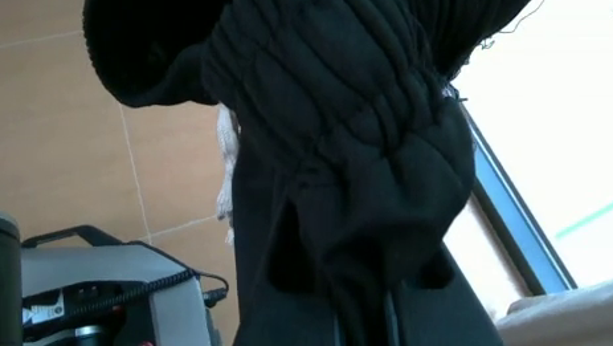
<question>What's the camera depth reading for point <595, 265>?</question>
<answer>Maybe 119 cm.</answer>
<question>Can you estimate how far point <527, 167> is from point <595, 265>?</question>
<answer>~34 cm</answer>
<question>Depth reading at point <527, 167>?</question>
<answer>The camera is 133 cm from point <527, 167>.</answer>
<question>So how far is point <174, 338> from point <148, 312>?</question>
<answer>I get 8 cm.</answer>
